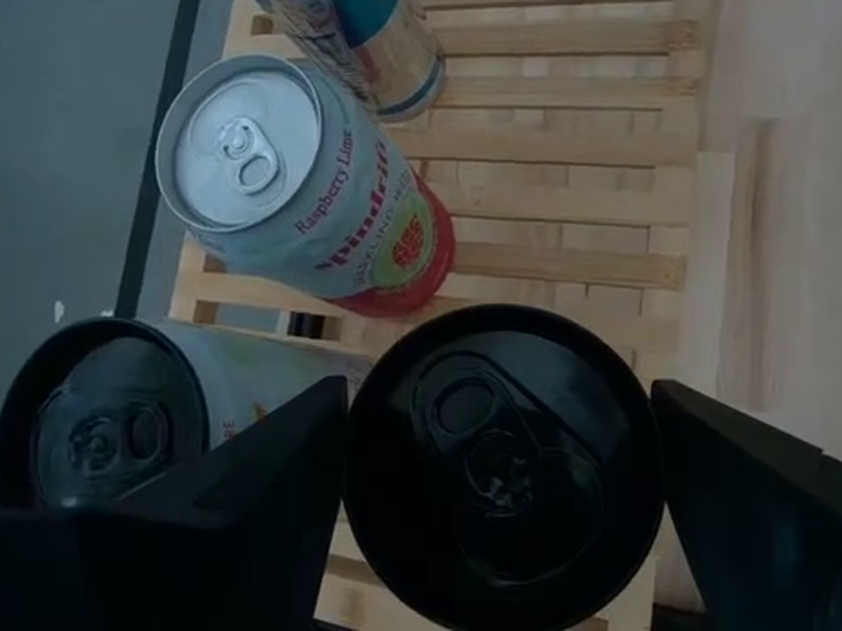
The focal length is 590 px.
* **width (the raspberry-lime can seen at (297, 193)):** 60 mm
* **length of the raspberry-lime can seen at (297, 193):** 115 mm
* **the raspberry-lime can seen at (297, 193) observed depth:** 156 mm
